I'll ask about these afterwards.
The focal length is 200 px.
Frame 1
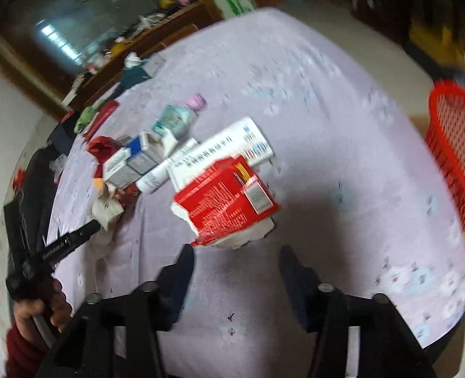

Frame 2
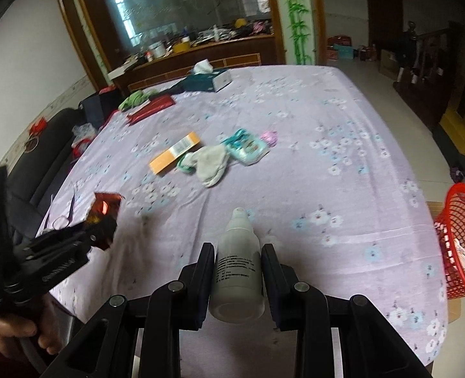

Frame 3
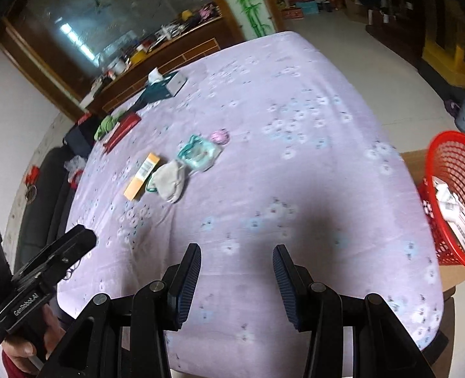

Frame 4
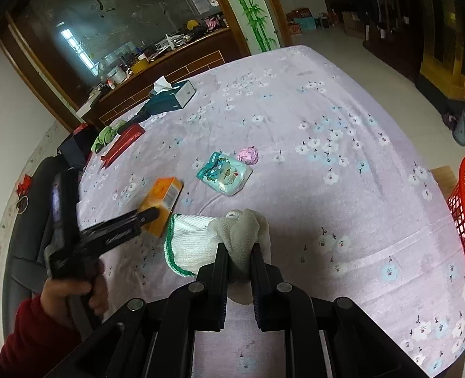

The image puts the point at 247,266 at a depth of 10.8 centimetres.
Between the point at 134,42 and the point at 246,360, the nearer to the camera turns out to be the point at 246,360.
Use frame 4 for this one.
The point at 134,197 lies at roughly 37.6 centimetres from the camera.
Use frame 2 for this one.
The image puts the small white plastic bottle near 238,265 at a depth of 9.9 centimetres.
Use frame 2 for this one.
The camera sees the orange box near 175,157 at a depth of 34.5 centimetres.
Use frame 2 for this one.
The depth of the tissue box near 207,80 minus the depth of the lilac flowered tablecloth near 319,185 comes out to 27.4 centimetres.
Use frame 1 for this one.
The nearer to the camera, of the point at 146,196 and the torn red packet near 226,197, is the torn red packet near 226,197.
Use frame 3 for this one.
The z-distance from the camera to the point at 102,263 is 34.2 centimetres.
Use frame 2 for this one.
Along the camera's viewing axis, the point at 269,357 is 14.1 centimetres out.
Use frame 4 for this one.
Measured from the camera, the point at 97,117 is 111.9 centimetres away.
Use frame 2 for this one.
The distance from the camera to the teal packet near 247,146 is 30.5 centimetres.
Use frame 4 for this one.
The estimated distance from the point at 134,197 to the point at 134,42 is 375.3 centimetres.
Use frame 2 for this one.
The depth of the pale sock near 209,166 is 28.9 centimetres.
